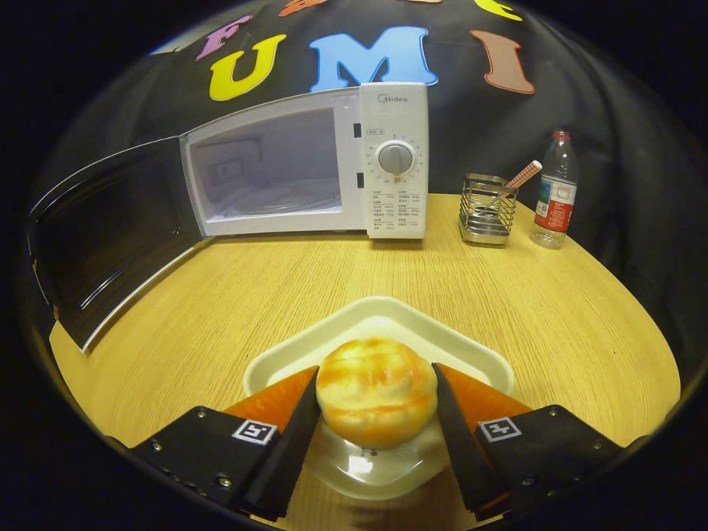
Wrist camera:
[INFO] wooden counter (x, y): (209, 310)
[INFO] camera range to the white microwave seen at (394, 158) (cm): 24.4
[INFO] more distant: pixel (363, 102) or pixel (348, 204): pixel (348, 204)
